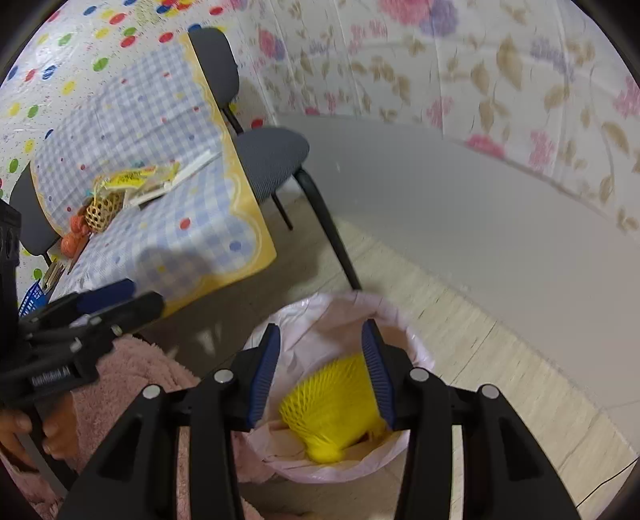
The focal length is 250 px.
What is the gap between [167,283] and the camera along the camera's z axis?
26.7cm

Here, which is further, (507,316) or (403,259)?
(403,259)

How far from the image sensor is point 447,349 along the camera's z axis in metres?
0.53

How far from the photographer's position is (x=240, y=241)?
28.6 cm

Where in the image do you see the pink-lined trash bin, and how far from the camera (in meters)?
(416, 352), 0.281 meters

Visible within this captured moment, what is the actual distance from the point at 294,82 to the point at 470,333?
2.771 feet

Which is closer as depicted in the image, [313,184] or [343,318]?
[313,184]

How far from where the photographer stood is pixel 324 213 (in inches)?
13.40

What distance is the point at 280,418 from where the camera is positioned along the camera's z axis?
13.47 inches

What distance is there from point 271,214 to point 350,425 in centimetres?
93.6

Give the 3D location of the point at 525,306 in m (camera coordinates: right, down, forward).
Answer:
(0.463, 0.081, 0.406)

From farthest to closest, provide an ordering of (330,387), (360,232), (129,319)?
(360,232)
(330,387)
(129,319)

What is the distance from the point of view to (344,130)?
1.877 ft

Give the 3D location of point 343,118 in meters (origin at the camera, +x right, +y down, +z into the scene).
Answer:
(0.062, -0.384, 0.540)

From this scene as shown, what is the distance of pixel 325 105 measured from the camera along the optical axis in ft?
1.82

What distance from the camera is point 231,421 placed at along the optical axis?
6.2 cm

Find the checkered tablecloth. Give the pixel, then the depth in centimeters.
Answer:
(168, 119), 42.4 centimeters

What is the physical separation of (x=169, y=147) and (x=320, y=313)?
0.52 meters

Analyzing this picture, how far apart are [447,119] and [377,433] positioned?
19.86 inches
